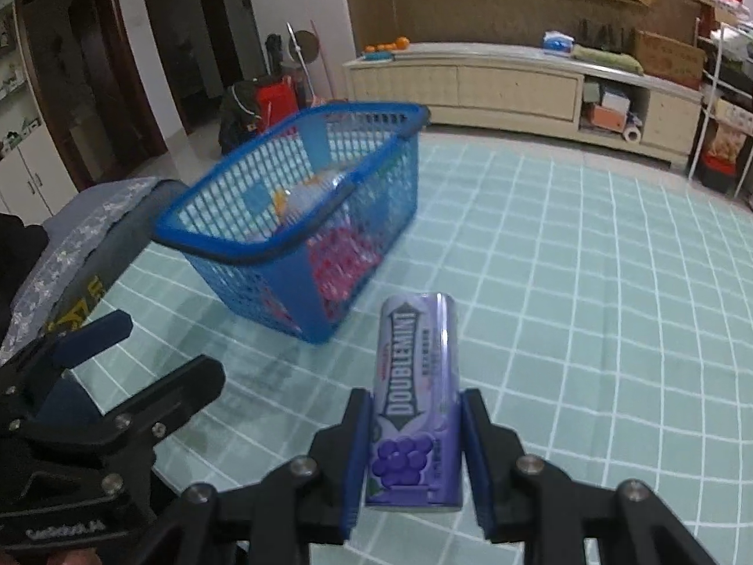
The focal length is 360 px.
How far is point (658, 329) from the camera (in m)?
0.275
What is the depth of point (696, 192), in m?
1.148
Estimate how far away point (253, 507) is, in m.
0.064
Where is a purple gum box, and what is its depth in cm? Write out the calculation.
Location: (415, 400)
Edge pixels: (373, 401), (459, 401)
Apparent span = 459 - 373 = 86 px
Physical span ≈ 2.7 cm
Distance from the camera = focal length × physical span / apparent span = 360 × 2.7 / 86 = 11.3 cm
